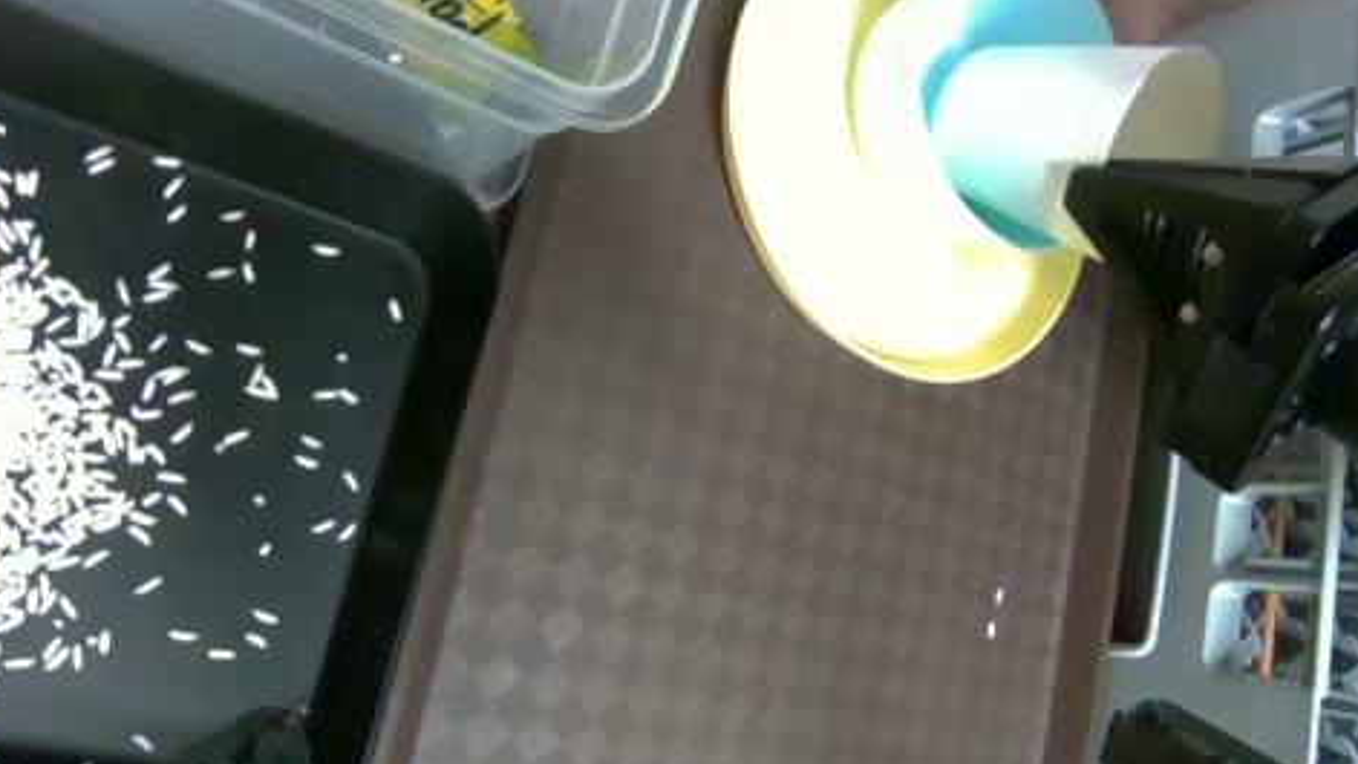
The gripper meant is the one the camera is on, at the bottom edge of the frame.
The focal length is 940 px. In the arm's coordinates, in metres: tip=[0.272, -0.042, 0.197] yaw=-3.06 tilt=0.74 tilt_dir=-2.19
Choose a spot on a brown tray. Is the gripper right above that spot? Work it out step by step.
Brown tray: at (733, 733)
Going straight down, the gripper lands at: (344, 590)
Gap right in the picture ≈ 0.133 m
Gap up in the picture ≈ -0.054 m
Picture right, in the arm's axes = (cos(yaw), sin(yaw)) = (cos(-3.06), sin(-3.06)) = (-0.997, -0.082)
Picture up, in the arm's axes = (-sin(yaw), cos(yaw)) = (0.082, -0.997)
Move = gap right * picture right + gap up * picture up = 0.133 * (-0.997, -0.082) + (-0.054) * (0.082, -0.997) = (-0.137, 0.043) m
Goal = tip + move = (0.272, -0.042) + (-0.137, 0.043) = (0.135, 0.001) m
Distance to move = sqrt((-0.137)^2 + 0.043^2) = 0.144 m
Lined up (within 0.02 m)? 0.144 >= 0.02, so no
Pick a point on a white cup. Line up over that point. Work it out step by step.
White cup: at (1048, 108)
Going straight down, the gripper lands at: (344, 590)
Gap right in the picture ≈ 0.196 m
Gap up in the picture ≈ 0.157 m
Picture right, in the arm's axes = (cos(yaw), sin(yaw)) = (cos(-3.06), sin(-3.06)) = (-0.997, -0.082)
Picture up, in the arm's axes = (-sin(yaw), cos(yaw)) = (0.082, -0.997)
Move = gap right * picture right + gap up * picture up = 0.196 * (-0.997, -0.082) + 0.157 * (0.082, -0.997) = (-0.183, -0.173) m
Goal = tip + move = (0.272, -0.042) + (-0.183, -0.173) = (0.089, -0.215) m
Distance to move = sqrt((-0.183)^2 + (-0.173)^2) = 0.252 m
Already lined up (within 0.02 m)? 0.252 >= 0.02, so no
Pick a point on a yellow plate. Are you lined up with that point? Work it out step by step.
Yellow plate: at (918, 289)
Going straight down, the gripper lands at: (344, 590)
Gap right in the picture ≈ 0.214 m
Gap up in the picture ≈ 0.114 m
Picture right, in the arm's axes = (cos(yaw), sin(yaw)) = (cos(-3.06), sin(-3.06)) = (-0.997, -0.082)
Picture up, in the arm's axes = (-sin(yaw), cos(yaw)) = (0.082, -0.997)
Move = gap right * picture right + gap up * picture up = 0.214 * (-0.997, -0.082) + 0.114 * (0.082, -0.997) = (-0.204, -0.131) m
Goal = tip + move = (0.272, -0.042) + (-0.204, -0.131) = (0.068, -0.173) m
Distance to move = sqrt((-0.204)^2 + (-0.131)^2) = 0.242 m
Lined up (within 0.02 m)? 0.242 >= 0.02, so no
